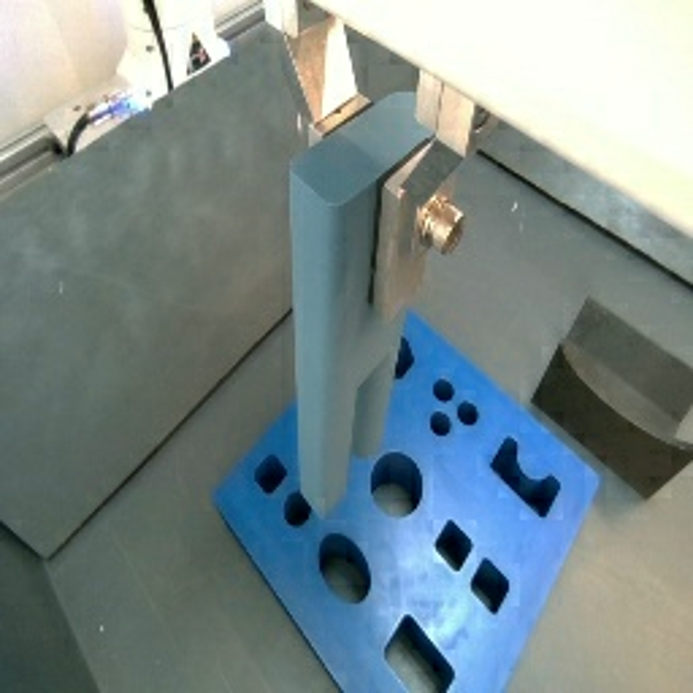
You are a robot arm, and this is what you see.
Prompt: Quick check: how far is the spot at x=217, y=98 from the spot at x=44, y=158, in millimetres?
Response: 398 mm

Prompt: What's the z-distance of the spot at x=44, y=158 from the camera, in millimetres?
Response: 657 mm

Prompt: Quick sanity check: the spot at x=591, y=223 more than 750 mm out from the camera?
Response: no

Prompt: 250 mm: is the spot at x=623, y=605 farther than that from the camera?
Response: yes

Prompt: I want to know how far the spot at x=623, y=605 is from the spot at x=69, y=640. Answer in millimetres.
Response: 467 mm

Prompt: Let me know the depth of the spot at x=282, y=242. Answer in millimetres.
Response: 492 mm

